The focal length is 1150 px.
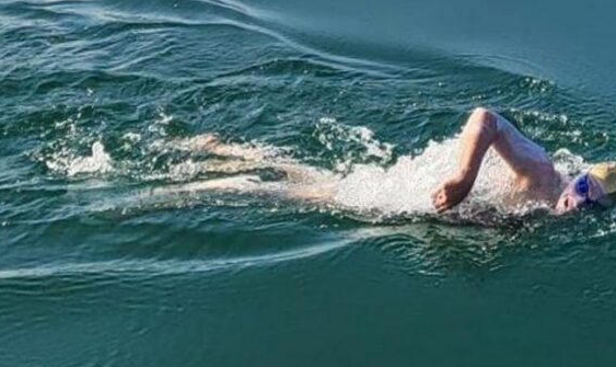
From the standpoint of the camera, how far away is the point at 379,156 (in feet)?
33.2

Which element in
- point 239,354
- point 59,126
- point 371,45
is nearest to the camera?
point 239,354

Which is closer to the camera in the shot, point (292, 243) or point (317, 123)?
point (292, 243)

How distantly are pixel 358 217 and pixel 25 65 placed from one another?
14.1 feet

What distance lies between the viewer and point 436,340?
25.9 feet

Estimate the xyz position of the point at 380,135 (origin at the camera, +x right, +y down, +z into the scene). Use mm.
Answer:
(662, -441, 10530)

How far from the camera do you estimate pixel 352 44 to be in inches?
496

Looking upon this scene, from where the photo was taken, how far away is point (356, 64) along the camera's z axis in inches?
475

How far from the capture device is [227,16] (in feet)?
43.6

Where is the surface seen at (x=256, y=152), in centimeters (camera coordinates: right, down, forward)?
(-44, -26, 994)

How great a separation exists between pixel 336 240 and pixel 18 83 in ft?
13.4

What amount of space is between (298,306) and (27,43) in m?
5.49

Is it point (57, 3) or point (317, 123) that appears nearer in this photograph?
point (317, 123)

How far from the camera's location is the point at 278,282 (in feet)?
27.8

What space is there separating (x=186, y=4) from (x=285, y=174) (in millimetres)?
4584

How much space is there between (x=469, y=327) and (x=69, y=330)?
2.77m

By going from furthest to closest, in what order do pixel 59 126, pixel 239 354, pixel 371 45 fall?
pixel 371 45 → pixel 59 126 → pixel 239 354

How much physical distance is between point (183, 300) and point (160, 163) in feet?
6.41

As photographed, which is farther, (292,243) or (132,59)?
(132,59)

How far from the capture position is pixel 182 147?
1009 cm

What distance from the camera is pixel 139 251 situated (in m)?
8.81

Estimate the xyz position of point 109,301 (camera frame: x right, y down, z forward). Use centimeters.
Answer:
(-141, 84, 824)

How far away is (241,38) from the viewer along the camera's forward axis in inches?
496
